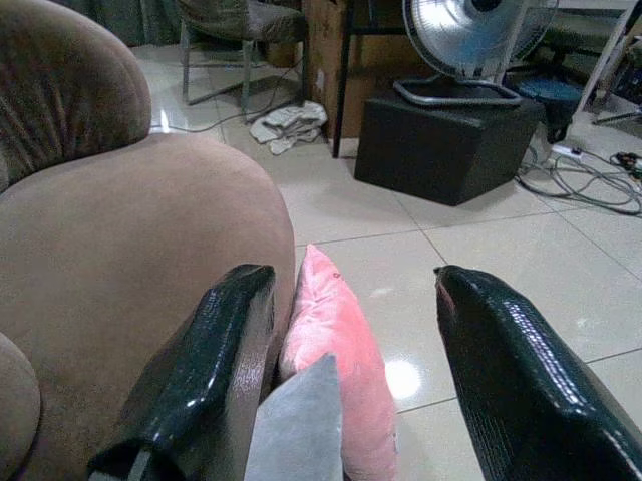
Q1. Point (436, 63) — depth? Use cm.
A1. approximately 126.1cm

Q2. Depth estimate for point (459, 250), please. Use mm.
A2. approximately 1232mm

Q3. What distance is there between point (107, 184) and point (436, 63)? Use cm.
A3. approximately 102.1cm

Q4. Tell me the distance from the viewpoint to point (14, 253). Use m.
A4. approximately 0.543m

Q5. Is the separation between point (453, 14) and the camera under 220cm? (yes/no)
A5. yes

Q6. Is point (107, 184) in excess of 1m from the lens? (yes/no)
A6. no

